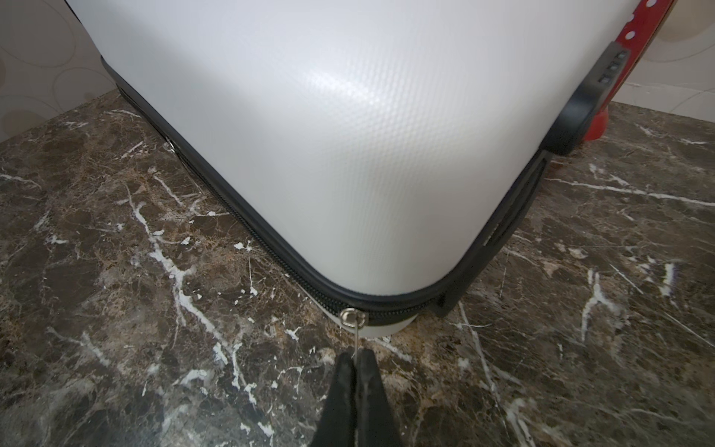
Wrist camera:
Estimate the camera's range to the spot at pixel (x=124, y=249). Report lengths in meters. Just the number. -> 0.278
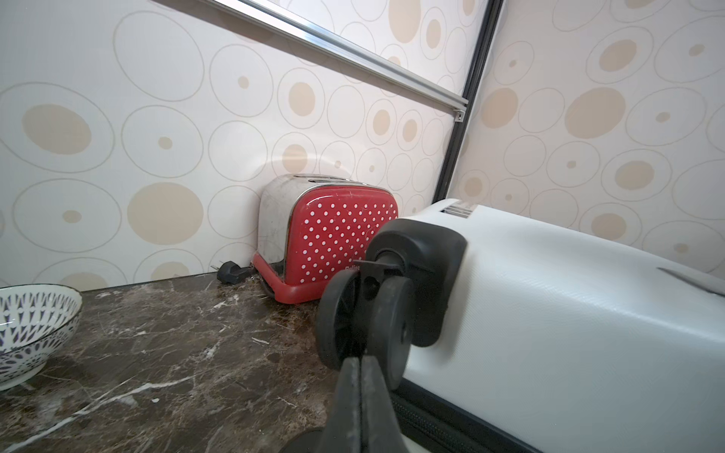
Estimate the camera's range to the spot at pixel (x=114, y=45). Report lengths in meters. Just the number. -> 0.338
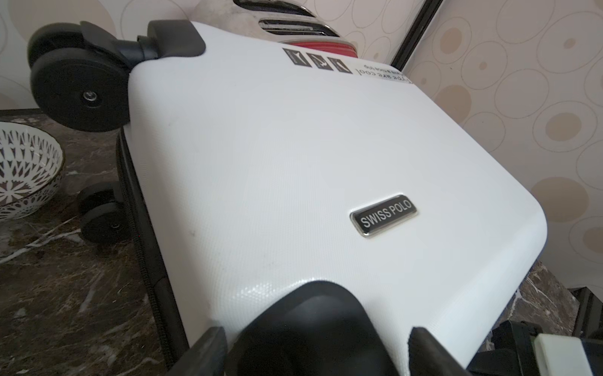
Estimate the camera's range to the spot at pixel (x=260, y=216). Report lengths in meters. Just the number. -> 0.121
